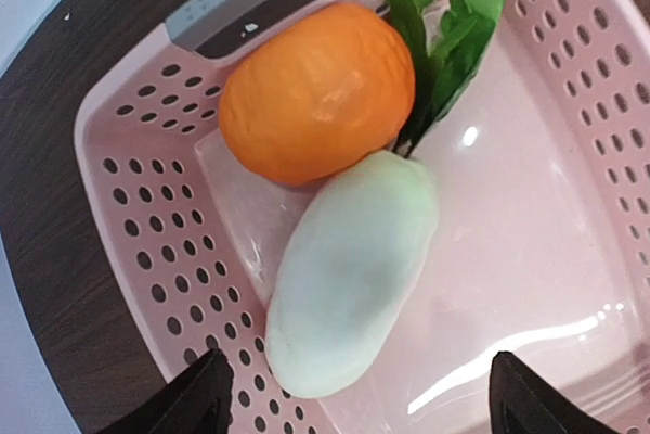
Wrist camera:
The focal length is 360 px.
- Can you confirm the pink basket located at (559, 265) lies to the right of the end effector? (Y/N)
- Y
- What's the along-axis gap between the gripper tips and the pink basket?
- 0.070 m
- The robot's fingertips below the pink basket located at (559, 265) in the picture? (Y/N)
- Y
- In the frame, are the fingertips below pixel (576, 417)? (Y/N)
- N
